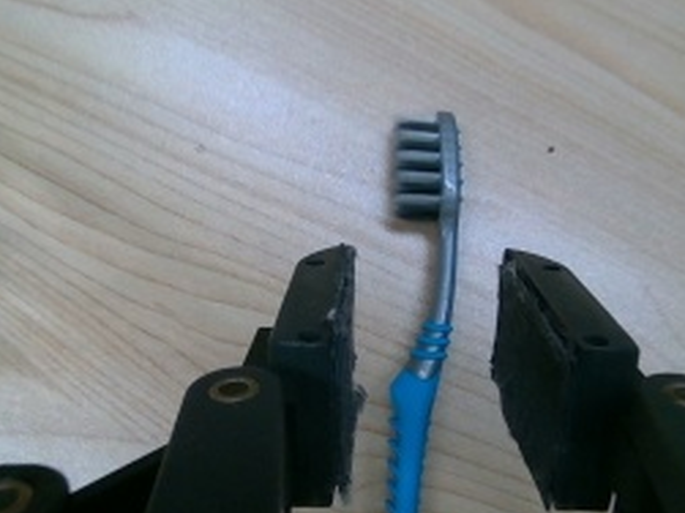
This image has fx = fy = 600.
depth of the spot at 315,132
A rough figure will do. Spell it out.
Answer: sixteen centimetres
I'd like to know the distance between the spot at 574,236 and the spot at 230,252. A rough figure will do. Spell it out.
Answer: nine centimetres
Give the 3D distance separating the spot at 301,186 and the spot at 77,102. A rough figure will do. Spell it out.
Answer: six centimetres
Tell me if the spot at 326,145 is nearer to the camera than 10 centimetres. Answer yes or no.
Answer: no
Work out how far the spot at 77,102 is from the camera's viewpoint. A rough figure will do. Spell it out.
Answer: sixteen centimetres
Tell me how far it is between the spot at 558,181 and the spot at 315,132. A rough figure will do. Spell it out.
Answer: seven centimetres
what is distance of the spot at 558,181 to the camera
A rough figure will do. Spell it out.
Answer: sixteen centimetres
